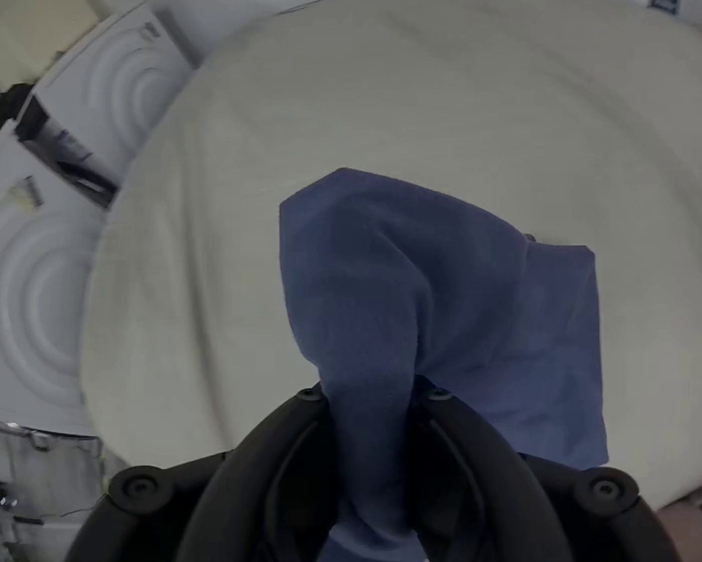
Prompt: which is deeper the spot at column 321, row 399 or the spot at column 287, row 119
Response: the spot at column 287, row 119

Prompt: How far back from the lens is the spot at column 345, row 387, in cm?
Response: 8.9 cm

Prompt: I'd like the distance from the camera to the spot at column 268, row 327. Report lengths in cm.
Response: 27.8 cm

Prompt: dist the spot at column 345, row 387 to the spot at column 287, row 119, in cm?
Response: 41.7 cm

Prompt: Find the depth of the spot at column 278, row 428. Report lengths in cm.
Response: 7.5 cm

Prompt: What's the as-the-crow-flies distance from the spot at column 426, row 136 to the spot at column 321, row 399, in cm?
Response: 30.2 cm

Prompt: Quick one: depth of the spot at column 426, row 136, in cm?
Response: 29.1 cm

Prompt: How far back from the lens is the spot at column 259, row 433, in cm?
Response: 7.2 cm

